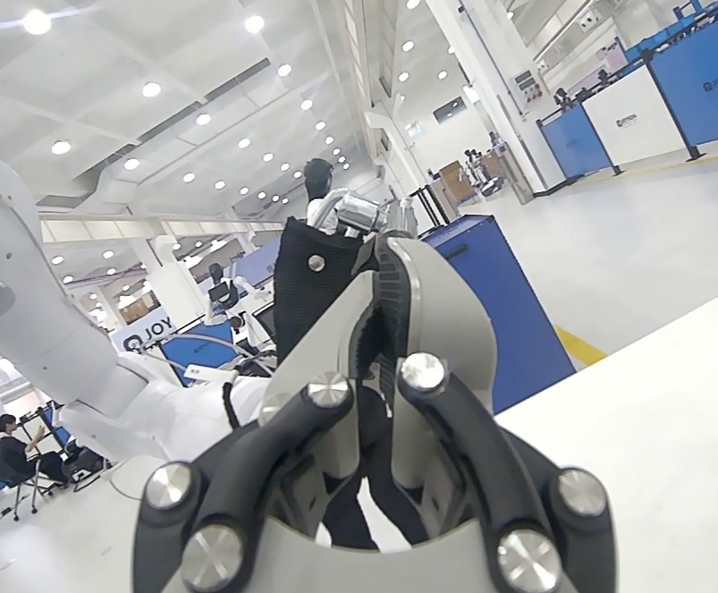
| the surface at (713, 51) range from camera (metres) | 3.06 |
| the surface at (474, 538) camera depth (metres) | 0.07 |
| the surface at (675, 372) depth (metres) | 0.60 |
| estimated depth of the surface at (239, 19) (metres) | 4.40 |
| nearest to cam (the surface at (390, 574)|the surface at (494, 318)) | surface at (390, 574) |
| the surface at (703, 47) observed depth (metres) | 3.11 |
| real distance the surface at (474, 538) to the surface at (703, 47) (metres) | 4.48 |
